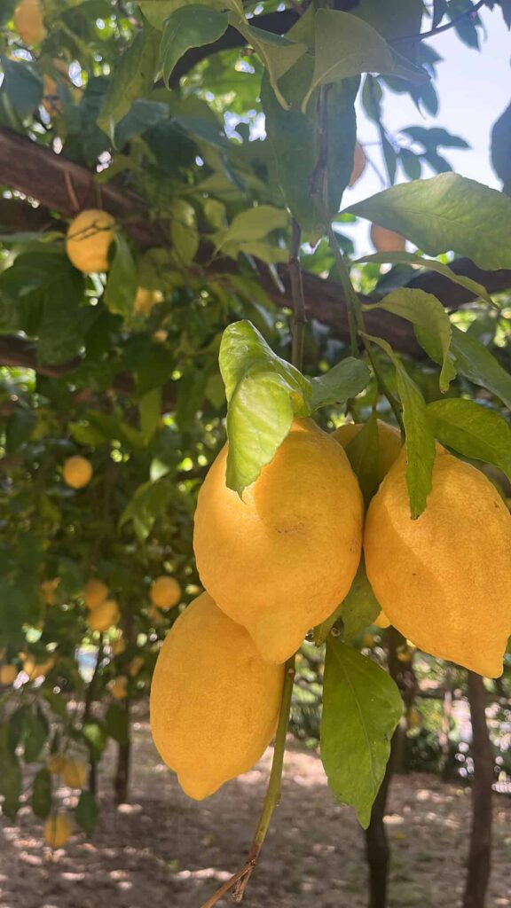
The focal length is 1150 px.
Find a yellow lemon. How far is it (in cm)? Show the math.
Location: (281, 539)
Edge pixels: (259, 652), (314, 423)
Apparent size = √((314 - 259)² + (652 - 423)²) = 236 px
Real size ≈ 10.9 cm
Depth = focal length × real size / apparent size = 1150 × 10.9 / 236 = 53.1 cm
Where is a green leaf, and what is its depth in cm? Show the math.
Location: (356, 725)
Edge pixels: (354, 649), (365, 827)
Apparent size = √((365 - 354)² + (827 - 649)²) = 178 px
Real size ≈ 8.8 cm
Depth = focal length × real size / apparent size = 1150 × 8.8 / 178 = 56.9 cm
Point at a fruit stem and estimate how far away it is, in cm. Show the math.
Location: (297, 296)
Edge pixels: (294, 218), (299, 369)
Apparent size = √((299 - 294)² + (369 - 218)²) = 151 px
Real size ≈ 8.5 cm
Depth = focal length × real size / apparent size = 1150 × 8.5 / 151 = 64.7 cm
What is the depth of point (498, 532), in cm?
54.8
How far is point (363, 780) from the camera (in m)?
0.558
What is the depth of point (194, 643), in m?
0.578
